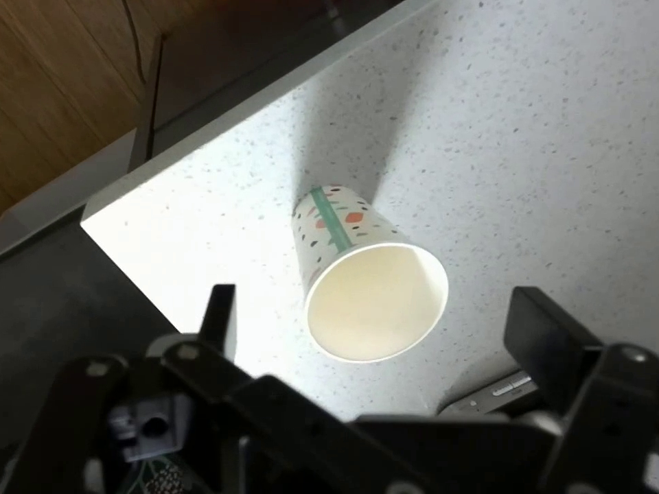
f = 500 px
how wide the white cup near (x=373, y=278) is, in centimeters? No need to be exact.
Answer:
11
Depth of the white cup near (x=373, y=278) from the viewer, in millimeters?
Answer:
331
